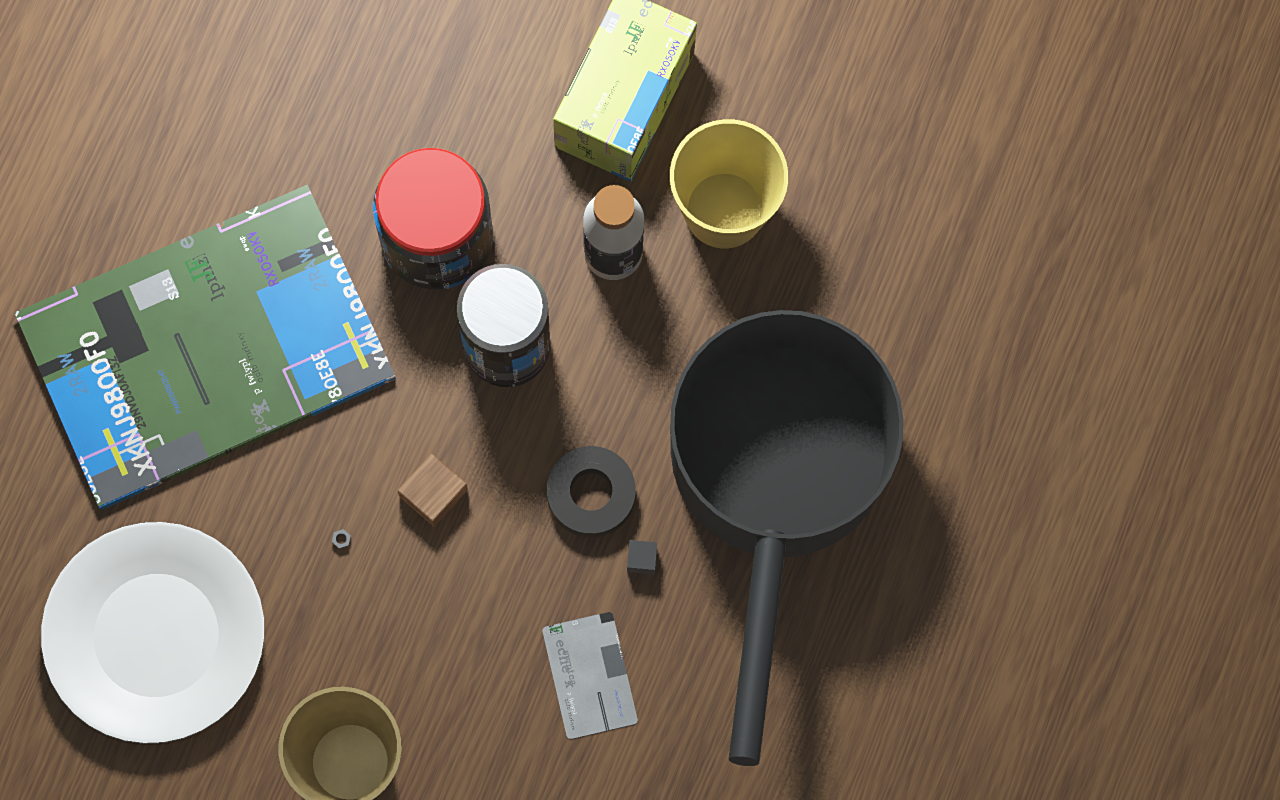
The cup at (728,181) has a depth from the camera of 2.43 meters.
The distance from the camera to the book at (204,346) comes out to 2.39 meters.
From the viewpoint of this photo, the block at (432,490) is 2.36 meters away.
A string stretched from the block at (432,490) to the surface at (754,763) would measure 0.33 meters.
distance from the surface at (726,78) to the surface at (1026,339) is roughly 0.31 meters
